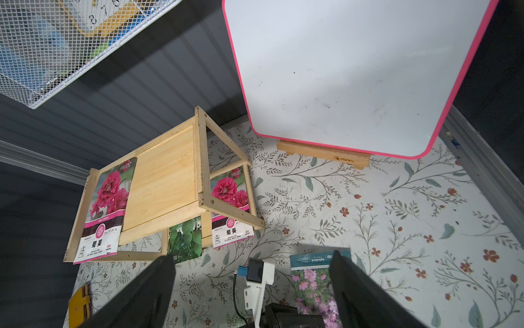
Q: Tell me the up/down offset of the pink-edged whiteboard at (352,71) relative to the end effector's line of sight in the wrist image. I need it in inches.
A: 3.0 up
Q: left or right for the pink-edged whiteboard
A: right
Q: How far past the fingertips, in the pointing direction, is the pink-edged whiteboard in inches? Digits only.
A: 10.3
